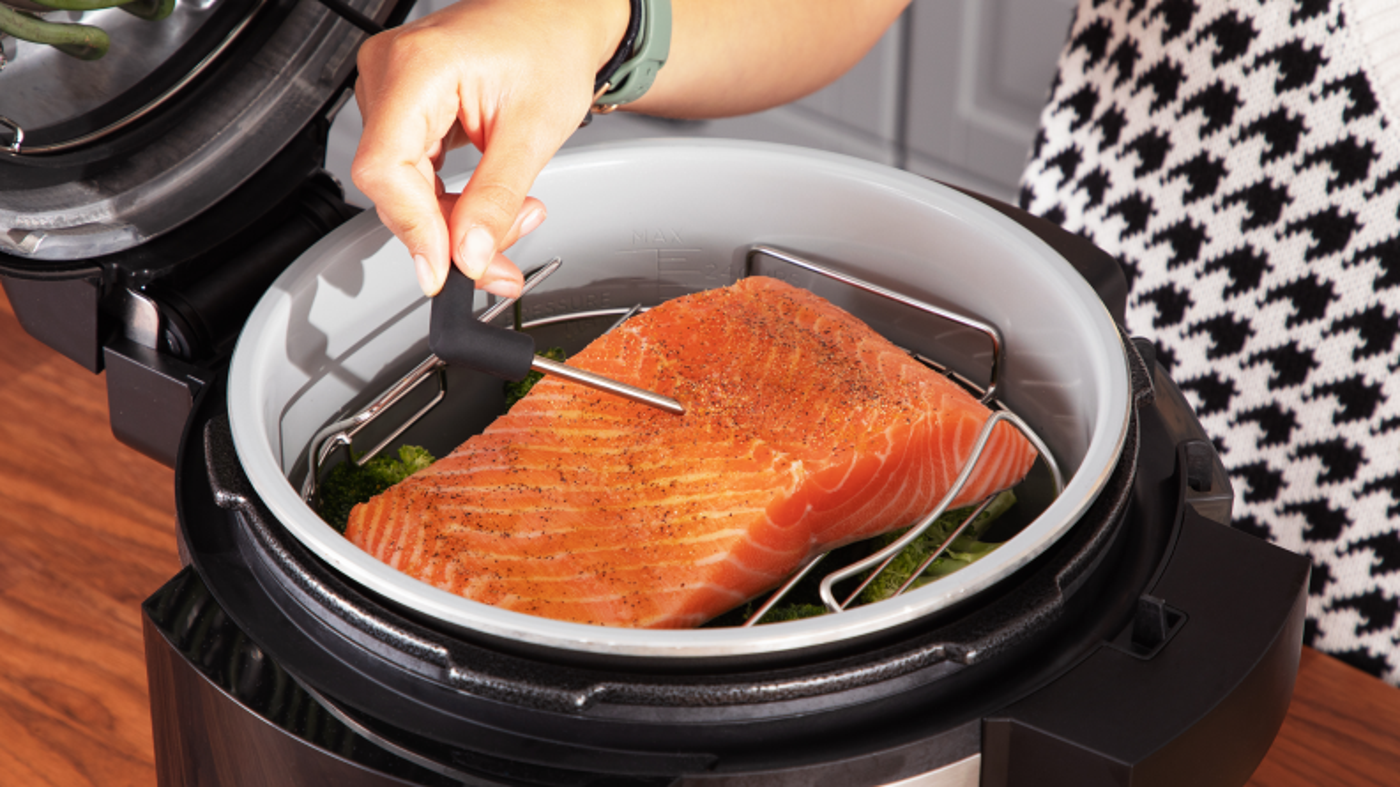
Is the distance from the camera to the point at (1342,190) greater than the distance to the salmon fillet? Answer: yes
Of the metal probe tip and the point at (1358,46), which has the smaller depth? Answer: the metal probe tip
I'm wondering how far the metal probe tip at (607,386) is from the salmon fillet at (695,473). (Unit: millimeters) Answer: 35 millimetres
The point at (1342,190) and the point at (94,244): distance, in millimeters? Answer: 416 millimetres
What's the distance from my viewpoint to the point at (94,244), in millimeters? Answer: 451 millimetres
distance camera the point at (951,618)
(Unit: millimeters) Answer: 364 millimetres
